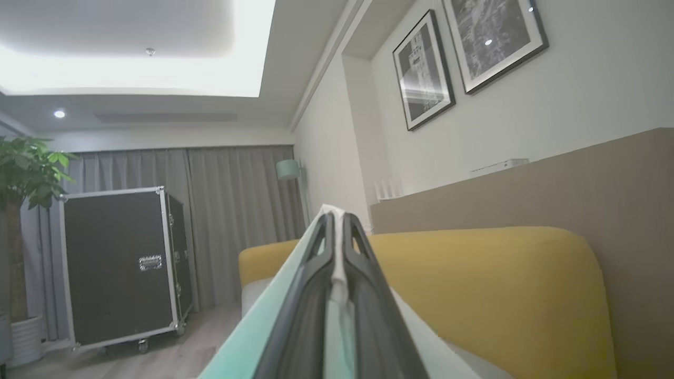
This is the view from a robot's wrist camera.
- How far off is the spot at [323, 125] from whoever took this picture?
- 2.6 m.
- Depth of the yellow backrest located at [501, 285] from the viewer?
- 0.7 m.
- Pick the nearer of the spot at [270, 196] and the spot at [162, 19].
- The spot at [162, 19].
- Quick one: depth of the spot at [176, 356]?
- 1.8 m.
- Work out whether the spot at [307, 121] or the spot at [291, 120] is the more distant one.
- The spot at [291, 120].
